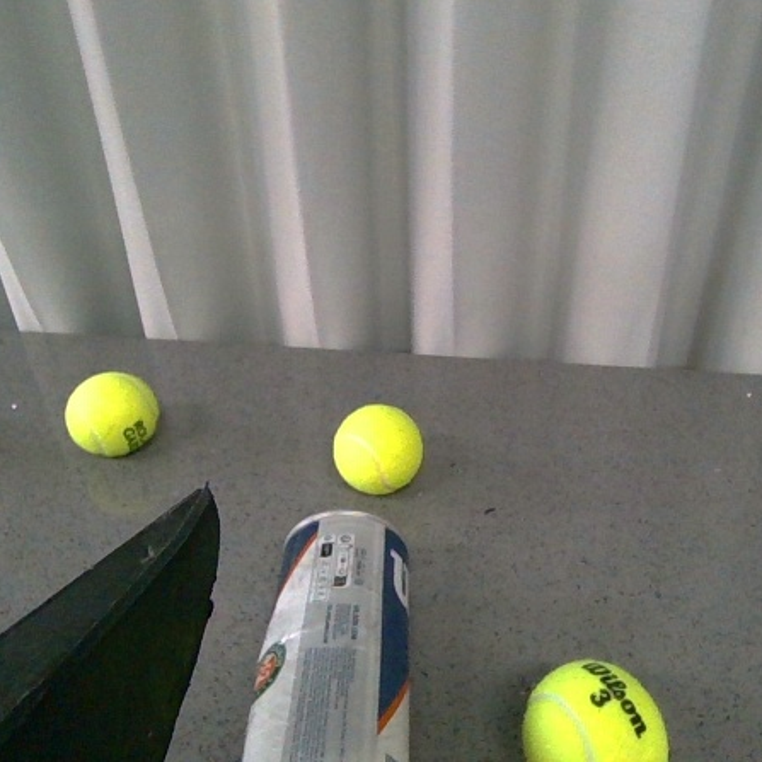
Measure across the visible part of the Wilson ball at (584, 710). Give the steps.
Physical size ≈ 6.2 cm
Edge pixels: (525, 710), (658, 710)
Apparent size = 658 − 525 = 133 px
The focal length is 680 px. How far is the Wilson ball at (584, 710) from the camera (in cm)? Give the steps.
Distance from the camera = focal length × physical size ÷ apparent size = 680 × 6.2 ÷ 133 = 31.7 cm
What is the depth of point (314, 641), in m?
0.32
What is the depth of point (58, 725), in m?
0.07
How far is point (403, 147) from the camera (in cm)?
63.6
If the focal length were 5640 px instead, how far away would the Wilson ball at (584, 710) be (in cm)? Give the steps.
Distance from the camera = focal length × physical size ÷ apparent size = 5640 × 6.2 ÷ 133 = 262.9 cm
